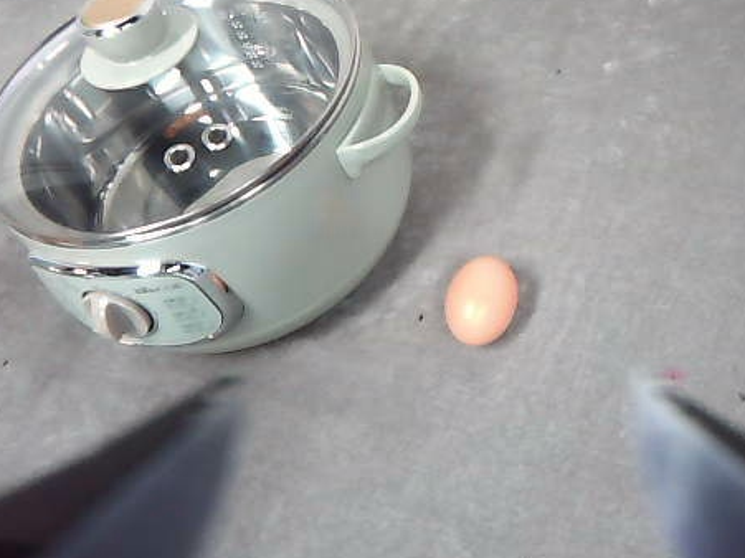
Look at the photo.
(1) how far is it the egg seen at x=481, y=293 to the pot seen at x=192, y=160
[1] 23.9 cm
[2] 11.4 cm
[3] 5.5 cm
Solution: 1
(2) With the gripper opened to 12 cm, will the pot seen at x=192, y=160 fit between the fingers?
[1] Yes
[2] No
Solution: 2
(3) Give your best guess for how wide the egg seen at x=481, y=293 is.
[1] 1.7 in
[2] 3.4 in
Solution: 1
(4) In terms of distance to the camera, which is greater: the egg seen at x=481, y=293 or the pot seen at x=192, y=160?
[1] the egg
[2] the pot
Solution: 2
